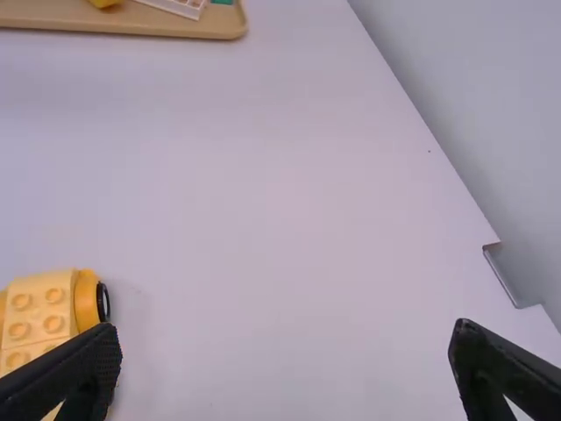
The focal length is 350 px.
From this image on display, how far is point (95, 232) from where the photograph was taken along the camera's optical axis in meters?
0.259

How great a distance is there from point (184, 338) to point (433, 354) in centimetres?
19.1

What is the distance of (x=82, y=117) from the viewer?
0.315m

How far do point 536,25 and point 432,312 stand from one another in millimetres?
285

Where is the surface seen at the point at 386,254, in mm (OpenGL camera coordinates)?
(94, -36, -310)

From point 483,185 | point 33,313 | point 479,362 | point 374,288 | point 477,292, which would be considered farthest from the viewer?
point 483,185

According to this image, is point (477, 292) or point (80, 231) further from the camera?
point (477, 292)

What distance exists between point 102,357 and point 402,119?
0.419 metres

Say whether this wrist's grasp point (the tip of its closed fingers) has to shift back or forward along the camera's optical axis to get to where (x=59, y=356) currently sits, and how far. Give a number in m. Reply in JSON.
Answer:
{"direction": "back", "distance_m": 0.022}

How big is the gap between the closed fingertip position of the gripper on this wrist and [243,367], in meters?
0.157

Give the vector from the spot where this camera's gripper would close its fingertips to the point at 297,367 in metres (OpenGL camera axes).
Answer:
(0.011, -0.072, -0.146)

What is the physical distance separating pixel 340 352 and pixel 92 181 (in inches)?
9.42

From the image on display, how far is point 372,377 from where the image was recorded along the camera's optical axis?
249mm

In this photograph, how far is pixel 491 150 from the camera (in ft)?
1.230

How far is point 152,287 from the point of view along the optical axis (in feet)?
0.814

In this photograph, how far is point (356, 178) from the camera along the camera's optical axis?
35.1cm

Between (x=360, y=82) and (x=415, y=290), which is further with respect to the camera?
(x=360, y=82)

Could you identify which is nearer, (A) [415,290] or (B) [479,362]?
(B) [479,362]

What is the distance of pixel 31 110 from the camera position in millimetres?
306

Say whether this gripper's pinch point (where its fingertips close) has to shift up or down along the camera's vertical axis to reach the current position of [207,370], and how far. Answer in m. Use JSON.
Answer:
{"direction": "down", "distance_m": 0.069}

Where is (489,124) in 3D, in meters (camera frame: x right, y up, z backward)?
(0.229, 0.099, -0.375)

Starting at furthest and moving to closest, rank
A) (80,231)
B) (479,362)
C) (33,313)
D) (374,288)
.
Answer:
1. (374,288)
2. (80,231)
3. (33,313)
4. (479,362)

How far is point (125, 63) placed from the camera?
366 millimetres

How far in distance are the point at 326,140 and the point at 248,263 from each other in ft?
0.559

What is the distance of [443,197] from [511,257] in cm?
9.6

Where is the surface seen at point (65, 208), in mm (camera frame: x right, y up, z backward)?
(-168, 5, -265)

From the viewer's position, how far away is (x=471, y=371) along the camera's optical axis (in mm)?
84
